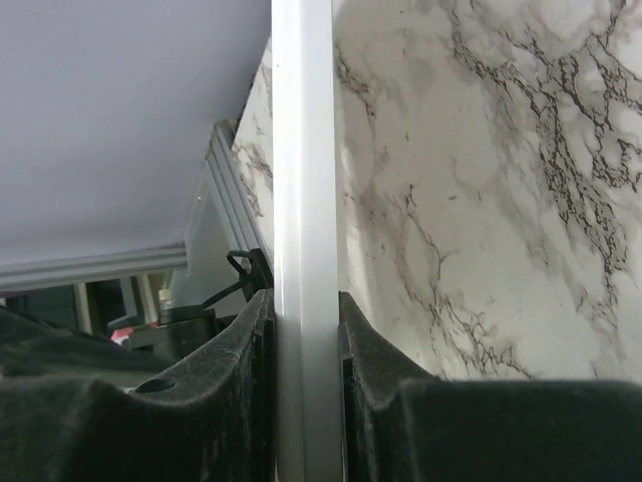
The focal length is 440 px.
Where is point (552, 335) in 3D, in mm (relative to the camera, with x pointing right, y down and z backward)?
(117, 48, -218)

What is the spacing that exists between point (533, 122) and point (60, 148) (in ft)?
1.704

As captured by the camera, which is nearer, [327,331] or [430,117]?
[327,331]

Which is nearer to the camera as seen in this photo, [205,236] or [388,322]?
[388,322]

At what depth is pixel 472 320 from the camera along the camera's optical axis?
0.260m

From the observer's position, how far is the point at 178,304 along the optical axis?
866 millimetres

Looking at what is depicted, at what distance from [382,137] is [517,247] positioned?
127 millimetres

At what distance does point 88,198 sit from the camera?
60.7 centimetres

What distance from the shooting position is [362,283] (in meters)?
0.348

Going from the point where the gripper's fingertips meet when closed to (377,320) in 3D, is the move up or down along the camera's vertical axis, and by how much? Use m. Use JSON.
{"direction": "down", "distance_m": 0.042}

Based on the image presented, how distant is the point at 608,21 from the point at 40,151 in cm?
56.2

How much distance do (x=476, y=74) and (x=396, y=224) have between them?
110mm

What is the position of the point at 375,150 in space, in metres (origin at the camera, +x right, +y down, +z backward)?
(0.040, -0.066, -0.318)

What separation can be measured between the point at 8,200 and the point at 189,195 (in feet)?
0.765

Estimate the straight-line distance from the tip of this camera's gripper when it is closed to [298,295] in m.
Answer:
0.034

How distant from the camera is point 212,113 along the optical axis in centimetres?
57.0

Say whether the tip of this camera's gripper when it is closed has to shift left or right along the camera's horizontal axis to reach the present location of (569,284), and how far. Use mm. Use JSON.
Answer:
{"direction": "right", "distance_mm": 124}

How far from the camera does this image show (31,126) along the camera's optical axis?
48.3cm

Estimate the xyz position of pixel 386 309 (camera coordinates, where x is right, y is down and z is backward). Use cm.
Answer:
(4.9, 5.2, -32.6)

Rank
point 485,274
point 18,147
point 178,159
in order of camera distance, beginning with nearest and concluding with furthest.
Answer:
point 485,274 → point 18,147 → point 178,159

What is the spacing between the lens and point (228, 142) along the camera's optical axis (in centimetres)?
57.5

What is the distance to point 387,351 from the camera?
3.51 inches

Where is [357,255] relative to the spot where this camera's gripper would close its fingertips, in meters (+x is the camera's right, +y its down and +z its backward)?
(0.033, -0.008, -0.200)

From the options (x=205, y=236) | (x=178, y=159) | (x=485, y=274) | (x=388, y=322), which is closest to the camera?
(x=485, y=274)

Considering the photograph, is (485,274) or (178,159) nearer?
(485,274)

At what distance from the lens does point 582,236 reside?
0.660ft

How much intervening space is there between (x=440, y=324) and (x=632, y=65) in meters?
0.172
